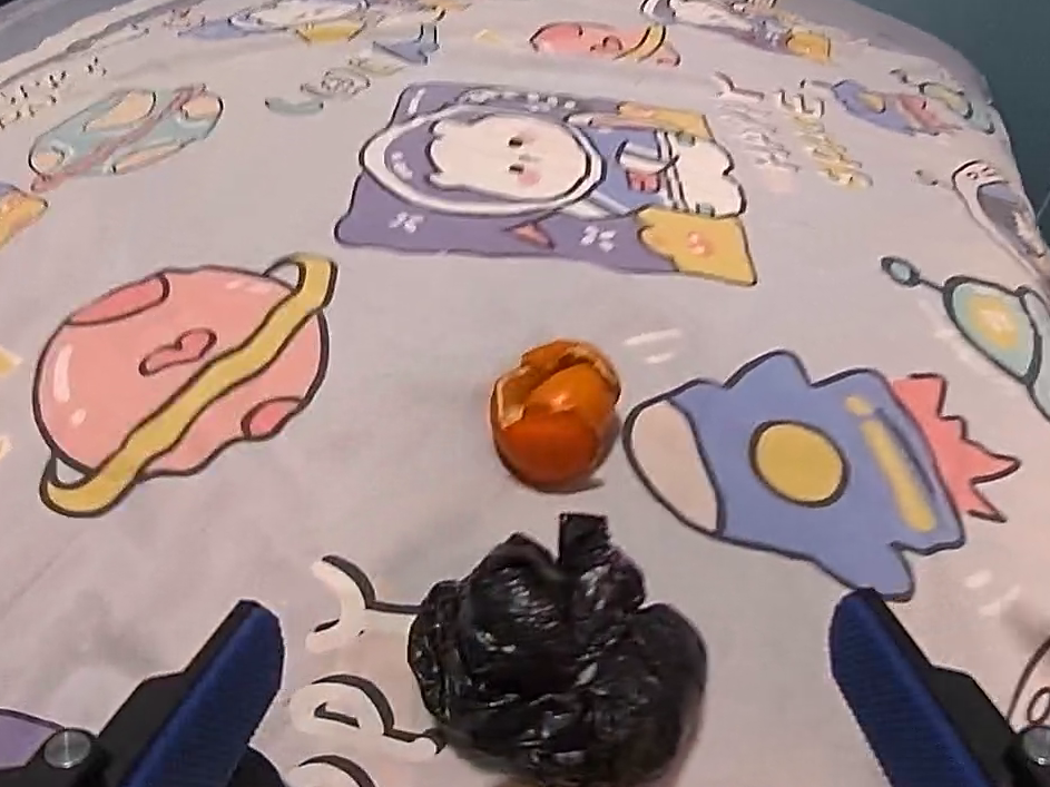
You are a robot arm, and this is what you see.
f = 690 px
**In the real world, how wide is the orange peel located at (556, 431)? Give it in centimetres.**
Approx. 5.0 centimetres.

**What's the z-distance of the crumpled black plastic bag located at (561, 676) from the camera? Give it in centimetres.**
Approx. 16.6 centimetres.

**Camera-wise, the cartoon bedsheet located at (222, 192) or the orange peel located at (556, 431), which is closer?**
The orange peel.

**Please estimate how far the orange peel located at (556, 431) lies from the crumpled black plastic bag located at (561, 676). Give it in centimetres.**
Approx. 10.6 centimetres.

